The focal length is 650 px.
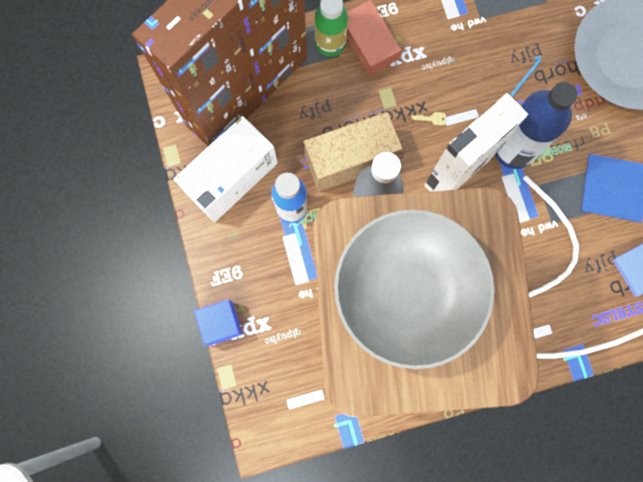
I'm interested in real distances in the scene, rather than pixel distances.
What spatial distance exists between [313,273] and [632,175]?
0.483 meters

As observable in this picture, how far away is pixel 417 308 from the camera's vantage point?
636 mm

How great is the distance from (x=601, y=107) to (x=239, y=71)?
0.537 m

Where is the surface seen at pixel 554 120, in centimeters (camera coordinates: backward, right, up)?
(-78.3, 28.2, 14.5)

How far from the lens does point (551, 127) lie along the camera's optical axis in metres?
0.792

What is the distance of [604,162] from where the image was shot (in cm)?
94.0

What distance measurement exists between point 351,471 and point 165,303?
2.085ft

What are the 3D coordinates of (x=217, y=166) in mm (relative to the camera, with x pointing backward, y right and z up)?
(-862, -138, 99)

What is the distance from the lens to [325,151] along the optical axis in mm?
873

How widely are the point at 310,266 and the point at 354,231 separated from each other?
0.272 meters

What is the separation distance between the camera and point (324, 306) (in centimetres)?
64.0

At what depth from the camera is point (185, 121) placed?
92.3 centimetres

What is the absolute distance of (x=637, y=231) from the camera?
0.925 metres

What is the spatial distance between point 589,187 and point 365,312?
1.578ft

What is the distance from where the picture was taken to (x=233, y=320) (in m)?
0.857

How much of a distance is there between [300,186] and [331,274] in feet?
0.696

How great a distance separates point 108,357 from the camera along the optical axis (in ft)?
5.434

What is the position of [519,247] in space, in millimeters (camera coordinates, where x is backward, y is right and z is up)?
(-650, 198, -6)
